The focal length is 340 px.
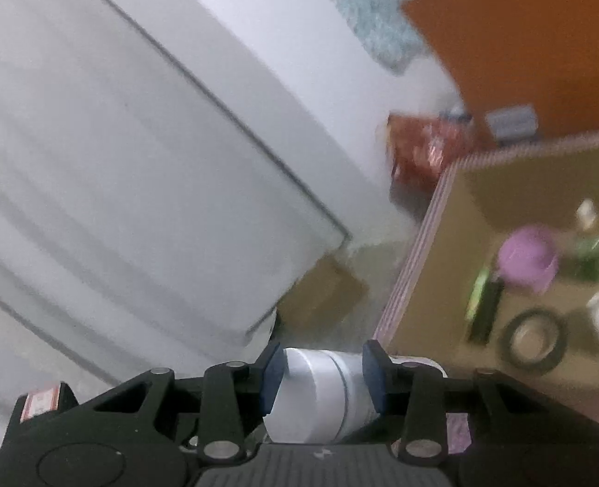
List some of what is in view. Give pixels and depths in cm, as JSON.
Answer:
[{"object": "small bottle", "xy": [588, 247], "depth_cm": 22.3}, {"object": "small carton", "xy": [321, 294], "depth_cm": 119.4}, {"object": "open cardboard box", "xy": [465, 210], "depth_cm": 33.4}, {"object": "tape roll", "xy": [532, 340], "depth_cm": 26.3}, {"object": "purple cup", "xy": [528, 259], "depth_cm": 31.3}]

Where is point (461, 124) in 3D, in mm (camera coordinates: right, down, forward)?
(582, -443, 1105)

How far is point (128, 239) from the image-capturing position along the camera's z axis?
968mm

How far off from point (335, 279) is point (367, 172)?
39.0cm

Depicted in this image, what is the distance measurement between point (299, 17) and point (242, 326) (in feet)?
3.603

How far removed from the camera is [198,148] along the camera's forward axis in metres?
1.094

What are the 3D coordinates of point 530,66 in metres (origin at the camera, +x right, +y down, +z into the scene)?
(0.355, -0.289, 0.401)

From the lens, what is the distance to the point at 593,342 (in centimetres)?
21.4

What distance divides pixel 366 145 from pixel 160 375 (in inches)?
43.45

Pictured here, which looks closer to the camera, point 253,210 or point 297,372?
point 297,372

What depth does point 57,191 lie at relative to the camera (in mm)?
840

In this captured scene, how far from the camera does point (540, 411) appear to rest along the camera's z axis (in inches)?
2.21

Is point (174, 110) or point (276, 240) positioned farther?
point (276, 240)

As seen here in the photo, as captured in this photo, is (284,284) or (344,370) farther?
(284,284)

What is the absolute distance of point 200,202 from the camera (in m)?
1.110

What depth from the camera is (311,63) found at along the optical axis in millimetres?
988

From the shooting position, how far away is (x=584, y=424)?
4.6cm

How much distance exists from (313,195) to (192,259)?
0.502 meters
